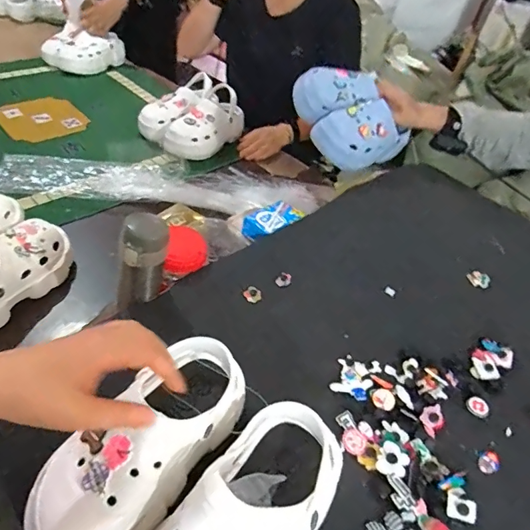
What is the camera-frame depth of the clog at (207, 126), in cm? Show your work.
Opposite edges: (167, 152), (234, 91)
Physical size across the view ≈ 23.4 cm
Apparent size = √((234 − 167)² + (152 − 91)²) = 91 px
Focal length ≈ 430 px
Depth = focal length × physical size ÷ apparent size = 430 × 23.4 ÷ 91 = 110.6 cm
